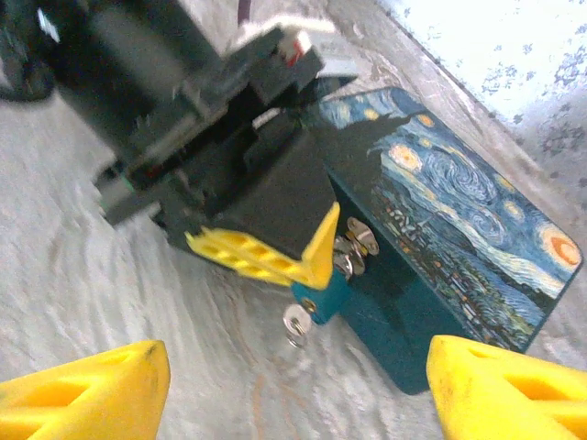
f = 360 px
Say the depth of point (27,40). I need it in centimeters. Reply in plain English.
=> About 10.8 centimeters.
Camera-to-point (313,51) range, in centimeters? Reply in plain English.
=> 13.1 centimeters or so.
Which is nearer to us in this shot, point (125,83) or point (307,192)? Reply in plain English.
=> Point (125,83), it seems.
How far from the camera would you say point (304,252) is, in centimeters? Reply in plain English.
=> Depth: 13.8 centimeters.
